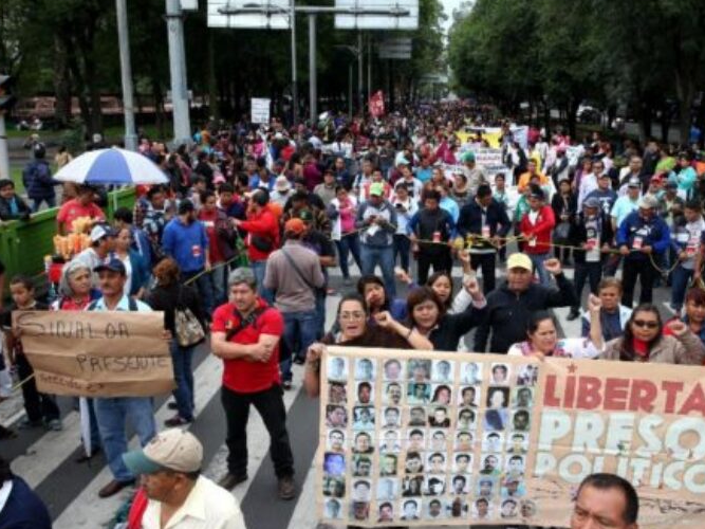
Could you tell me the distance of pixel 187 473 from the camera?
3.40 m

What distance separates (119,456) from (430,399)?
2.67m

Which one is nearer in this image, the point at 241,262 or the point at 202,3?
the point at 241,262

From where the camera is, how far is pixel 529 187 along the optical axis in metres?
11.5

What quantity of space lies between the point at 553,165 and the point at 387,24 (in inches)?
331

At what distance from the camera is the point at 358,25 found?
26950mm

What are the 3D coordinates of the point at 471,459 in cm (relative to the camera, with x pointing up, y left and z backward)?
(-124, -76, -509)

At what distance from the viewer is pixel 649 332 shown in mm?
5339

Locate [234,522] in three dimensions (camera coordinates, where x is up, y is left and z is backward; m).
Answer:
(-1.08, 0.49, -3.43)

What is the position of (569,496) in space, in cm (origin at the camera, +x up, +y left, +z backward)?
(-143, -134, -492)

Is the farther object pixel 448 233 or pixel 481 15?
pixel 481 15

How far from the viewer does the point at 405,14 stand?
26364 mm

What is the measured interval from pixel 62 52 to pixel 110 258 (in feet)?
134

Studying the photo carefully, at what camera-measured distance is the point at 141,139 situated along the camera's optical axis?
2793 centimetres

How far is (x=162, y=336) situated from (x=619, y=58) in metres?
25.5

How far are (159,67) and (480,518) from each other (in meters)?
44.4

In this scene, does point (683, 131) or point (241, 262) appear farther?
point (683, 131)

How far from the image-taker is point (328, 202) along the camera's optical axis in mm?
12825

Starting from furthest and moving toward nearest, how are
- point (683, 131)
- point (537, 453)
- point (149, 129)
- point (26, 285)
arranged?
point (149, 129) → point (683, 131) → point (26, 285) → point (537, 453)

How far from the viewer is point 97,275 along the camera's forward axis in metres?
6.92

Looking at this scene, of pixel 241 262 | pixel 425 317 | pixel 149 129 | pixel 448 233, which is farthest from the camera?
pixel 149 129

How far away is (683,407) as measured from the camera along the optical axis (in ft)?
15.2

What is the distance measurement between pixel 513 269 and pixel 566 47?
3781 centimetres
